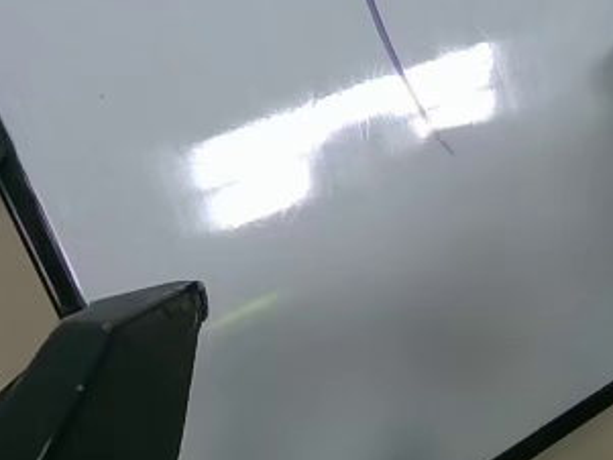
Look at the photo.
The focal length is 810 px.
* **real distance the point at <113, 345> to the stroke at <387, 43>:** 12 cm
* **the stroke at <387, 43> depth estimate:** 18 cm
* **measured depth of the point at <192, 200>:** 16 cm
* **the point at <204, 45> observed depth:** 17 cm
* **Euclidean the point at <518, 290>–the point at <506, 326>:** 1 cm
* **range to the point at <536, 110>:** 19 cm
